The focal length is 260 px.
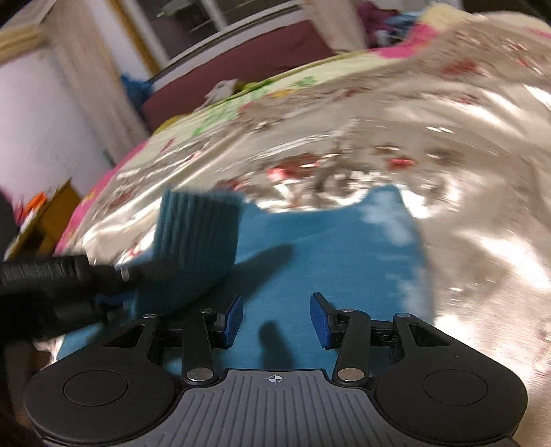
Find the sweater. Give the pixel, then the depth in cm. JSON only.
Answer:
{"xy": [327, 247], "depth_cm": 21.3}

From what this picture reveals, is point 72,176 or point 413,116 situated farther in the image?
point 72,176

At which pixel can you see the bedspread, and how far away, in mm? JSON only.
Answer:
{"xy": [465, 154], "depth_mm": 228}

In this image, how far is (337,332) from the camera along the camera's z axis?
0.291 ft

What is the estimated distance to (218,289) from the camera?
22.4cm

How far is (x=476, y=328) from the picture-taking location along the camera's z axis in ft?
0.415

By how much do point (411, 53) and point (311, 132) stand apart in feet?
1.817

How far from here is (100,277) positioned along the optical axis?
5.01 inches

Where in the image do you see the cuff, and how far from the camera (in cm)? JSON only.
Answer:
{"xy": [196, 237], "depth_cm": 18.1}

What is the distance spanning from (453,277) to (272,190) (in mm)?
237

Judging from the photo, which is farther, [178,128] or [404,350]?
[178,128]

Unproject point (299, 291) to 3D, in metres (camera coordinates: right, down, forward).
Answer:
(0.017, 0.039, 0.191)

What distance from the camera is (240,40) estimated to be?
1.548m

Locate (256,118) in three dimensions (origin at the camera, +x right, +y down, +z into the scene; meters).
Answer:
(-0.049, -0.292, 0.579)

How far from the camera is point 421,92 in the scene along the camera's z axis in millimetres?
361

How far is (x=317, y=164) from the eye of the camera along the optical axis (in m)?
0.332

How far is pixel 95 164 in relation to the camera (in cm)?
186.7

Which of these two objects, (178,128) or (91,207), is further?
(178,128)

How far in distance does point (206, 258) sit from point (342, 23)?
184.1cm

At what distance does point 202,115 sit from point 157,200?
0.686 meters
